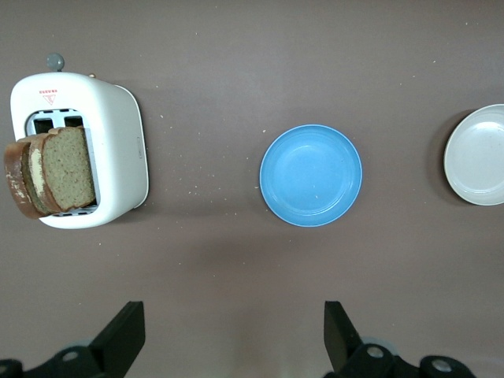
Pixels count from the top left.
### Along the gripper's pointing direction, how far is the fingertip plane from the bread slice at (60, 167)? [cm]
22.8 centimetres

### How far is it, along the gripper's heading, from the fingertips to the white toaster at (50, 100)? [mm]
263 millimetres

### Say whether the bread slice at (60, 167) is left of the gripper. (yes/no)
yes

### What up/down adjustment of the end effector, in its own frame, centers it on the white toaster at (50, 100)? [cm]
16.5 centimetres up

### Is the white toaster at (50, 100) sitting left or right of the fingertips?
left

